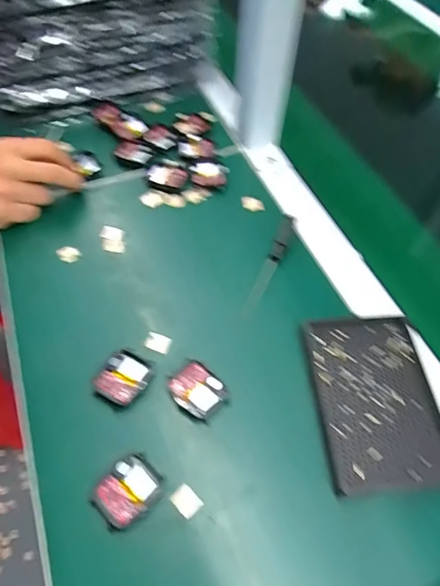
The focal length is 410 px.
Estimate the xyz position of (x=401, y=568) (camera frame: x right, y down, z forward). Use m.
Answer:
(0.123, 0.186, 0.276)

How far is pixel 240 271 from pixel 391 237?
415 millimetres

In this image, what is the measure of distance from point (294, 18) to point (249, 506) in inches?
17.04

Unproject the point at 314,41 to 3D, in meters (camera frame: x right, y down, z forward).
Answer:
(0.307, -0.820, 1.328)

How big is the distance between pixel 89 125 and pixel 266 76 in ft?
0.81

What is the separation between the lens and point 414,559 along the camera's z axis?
276 mm

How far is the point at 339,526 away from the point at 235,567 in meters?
0.08

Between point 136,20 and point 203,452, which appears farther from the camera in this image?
point 136,20

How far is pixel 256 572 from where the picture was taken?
10.94 inches

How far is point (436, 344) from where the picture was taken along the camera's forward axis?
2.547 ft

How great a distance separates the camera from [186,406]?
12.60 inches

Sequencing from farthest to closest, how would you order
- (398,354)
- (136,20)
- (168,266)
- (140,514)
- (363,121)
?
(363,121) → (136,20) → (168,266) → (398,354) → (140,514)

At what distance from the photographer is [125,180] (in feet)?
1.56

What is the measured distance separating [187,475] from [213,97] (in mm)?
485

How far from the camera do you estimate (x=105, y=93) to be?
0.54 m

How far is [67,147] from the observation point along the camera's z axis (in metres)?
0.49

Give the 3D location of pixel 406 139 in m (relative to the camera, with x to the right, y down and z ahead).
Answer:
(0.721, -0.594, 1.577)

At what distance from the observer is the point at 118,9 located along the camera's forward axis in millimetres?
476

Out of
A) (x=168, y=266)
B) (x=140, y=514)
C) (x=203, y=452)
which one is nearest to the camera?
(x=140, y=514)

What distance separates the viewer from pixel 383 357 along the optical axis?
344 mm

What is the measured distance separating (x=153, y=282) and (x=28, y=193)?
163mm

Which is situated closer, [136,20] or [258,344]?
[258,344]
